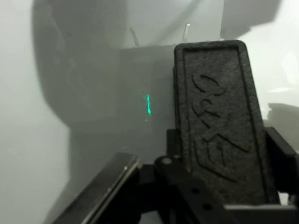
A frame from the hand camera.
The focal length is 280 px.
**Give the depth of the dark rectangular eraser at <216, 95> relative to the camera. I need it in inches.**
6.7

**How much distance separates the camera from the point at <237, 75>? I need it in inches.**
7.0

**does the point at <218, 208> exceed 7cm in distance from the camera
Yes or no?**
Yes

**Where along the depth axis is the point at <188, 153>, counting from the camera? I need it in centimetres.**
14.7

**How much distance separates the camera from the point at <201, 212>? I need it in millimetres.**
82

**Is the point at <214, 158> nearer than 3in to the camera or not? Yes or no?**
No

